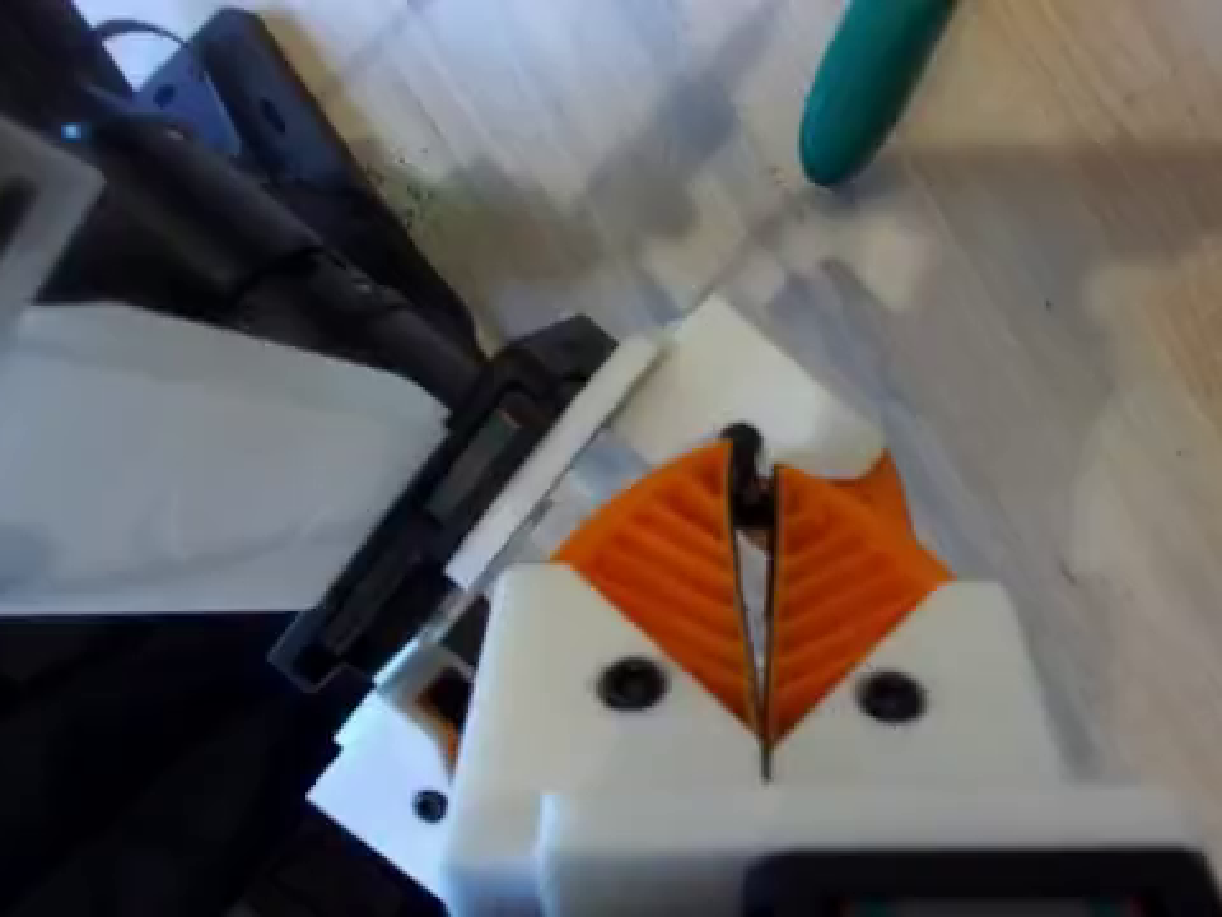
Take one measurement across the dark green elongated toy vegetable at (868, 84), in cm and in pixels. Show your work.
True size ≈ 3.5 cm
Opposite edges: (819, 59), (908, 104)
Apparent size = sqrt((908 - 819)^2 + (104 - 59)^2) = 100 px
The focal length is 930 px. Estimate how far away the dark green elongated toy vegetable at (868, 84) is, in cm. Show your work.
Depth = focal length * true size / apparent size = 930 * 3.5 / 100 = 32.5 cm
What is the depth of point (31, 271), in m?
0.121
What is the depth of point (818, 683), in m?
0.139
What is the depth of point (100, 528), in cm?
15.7
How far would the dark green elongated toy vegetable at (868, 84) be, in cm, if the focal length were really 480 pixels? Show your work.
Depth = focal length * true size / apparent size = 480 * 3.5 / 100 = 16.8 cm
